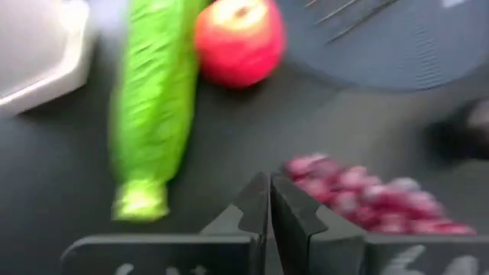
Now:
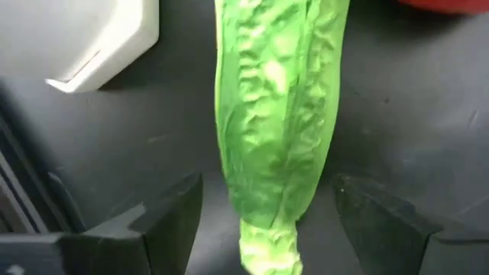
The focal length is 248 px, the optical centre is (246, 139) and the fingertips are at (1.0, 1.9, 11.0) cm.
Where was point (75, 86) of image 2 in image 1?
[6, 101]
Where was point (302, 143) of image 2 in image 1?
[164, 128]
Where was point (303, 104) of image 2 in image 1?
[167, 106]
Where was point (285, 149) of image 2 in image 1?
[155, 126]
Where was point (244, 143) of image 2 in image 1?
[132, 125]
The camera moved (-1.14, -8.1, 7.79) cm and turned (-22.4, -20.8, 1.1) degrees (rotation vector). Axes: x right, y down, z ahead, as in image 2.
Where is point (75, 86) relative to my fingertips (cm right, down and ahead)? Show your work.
In image 1: (6, 101)
Lens distortion: small
Without the rotation = (6, 101) rotated by (22.4, 20.8, -1.1) degrees = (121, 16)
Shift in y = 16 - 86 = -70 px
Pixels from centre = 16 - 139 = -123 px
Depth = (focal length * move down - pixels from centre * move ahead) / shift = (248 * (-8.1) - (-123) * 7.79) / (-70) = (-2008.8 - (-958.17)) / (-70) = -1050.63 / (-70) = 15.0 cm
Right of the camera ~ -10.5 cm
Down from the camera ~ -3.3 cm
From the fingertips = (right, down, depth) - fingertips = (-10.5, -3.3, 15.0) - (1.0, 1.9, 11.0) = (-11.5, -5.2, 4.0) cm
Is that point where the fingertips would close? no
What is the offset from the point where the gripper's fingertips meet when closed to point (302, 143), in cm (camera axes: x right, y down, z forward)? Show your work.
In image 1: (164, 128)
Lens distortion: small
Without the rotation = (164, 128) rotated by (22.4, 20.8, -1.1) degrees = (254, 27)
Shift in y = 27 - 143 = -116 px
Pixels from centre = 27 - 139 = -112 px
Depth = (focal length * move down - pixels from centre * move ahead) / shift = (248 * (-8.1) - (-112) * 7.79) / (-116) = (-2008.8 - (-872.48)) / (-116) = -1136.32 / (-116) = 9.8 cm
Right of the camera = (x - centre x) * depth / focal length = (302 - 246) * 9.8 / 248 = 2.2 cm
Down from the camera = (y - centre y) * depth / focal length = (143 - 139) * 9.8 / 248 = 0.2 cm
From the fingertips = (right, down, depth) - fingertips = (2.2, 0.2, 9.8) - (1.0, 1.9, 11.0) = (1.2, -1.7, -1.2) cm
Is that point where the fingertips would close? no
